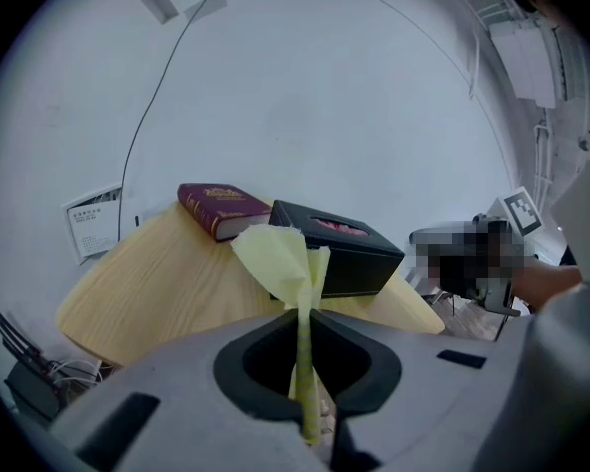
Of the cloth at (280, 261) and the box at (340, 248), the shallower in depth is the cloth.
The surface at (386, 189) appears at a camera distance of 73cm.
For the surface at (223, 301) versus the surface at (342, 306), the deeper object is the surface at (342, 306).
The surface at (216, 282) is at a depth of 18cm.
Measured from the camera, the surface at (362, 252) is 19cm away.
